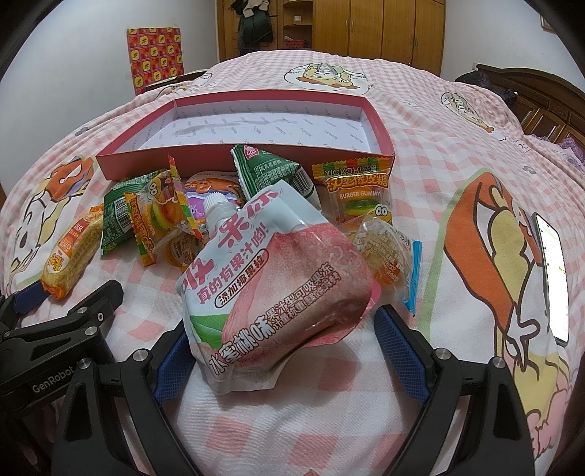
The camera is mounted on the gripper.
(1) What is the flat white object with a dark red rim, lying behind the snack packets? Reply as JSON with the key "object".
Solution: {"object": "tray"}
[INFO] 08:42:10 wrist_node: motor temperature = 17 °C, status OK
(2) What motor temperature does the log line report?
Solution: 17 °C
(3) If I'm looking through this camera, how far away is pixel x=398, y=256? Measure in m.
Solution: The range from the camera to pixel x=398, y=256 is 0.101 m.
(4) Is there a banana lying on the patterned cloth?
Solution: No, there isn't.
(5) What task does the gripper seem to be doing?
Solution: Picking up a snack packet
(6) What's the camera's distance to pixel x=387, y=397? Measure in m.
Solution: The distance between the lens and pixel x=387, y=397 is 0.072 m.
(7) farther from camera: pixel x=165, y=218 than the red box at x=210, y=160?
Solution: no
